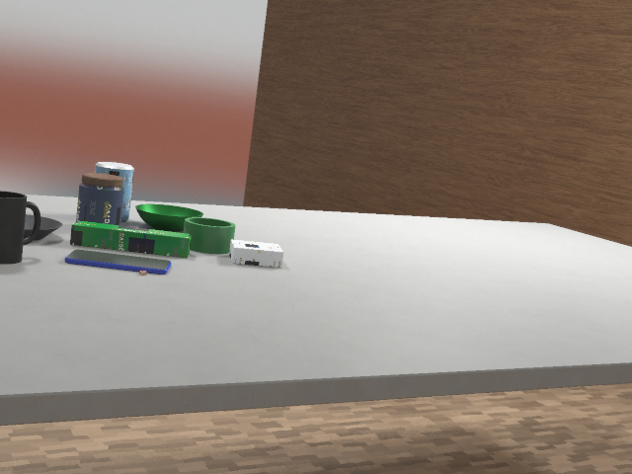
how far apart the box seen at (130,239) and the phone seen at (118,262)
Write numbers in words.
thirteen centimetres
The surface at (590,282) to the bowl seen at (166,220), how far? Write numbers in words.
eighty-four centimetres
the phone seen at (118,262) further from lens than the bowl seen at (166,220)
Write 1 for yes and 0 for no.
0
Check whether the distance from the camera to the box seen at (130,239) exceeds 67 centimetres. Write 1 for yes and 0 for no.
1
